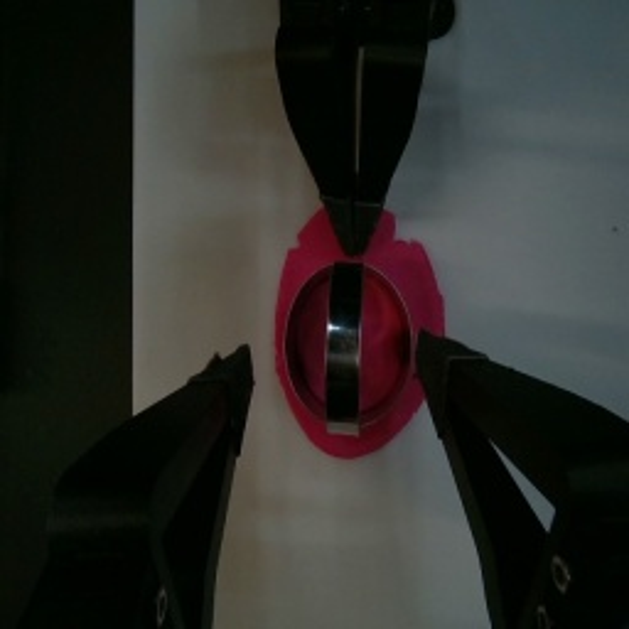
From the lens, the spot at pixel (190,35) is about 236 millimeters away.
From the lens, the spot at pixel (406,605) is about 206 millimeters away.
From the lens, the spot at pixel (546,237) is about 205 millimeters away.
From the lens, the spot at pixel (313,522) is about 217 millimeters away.
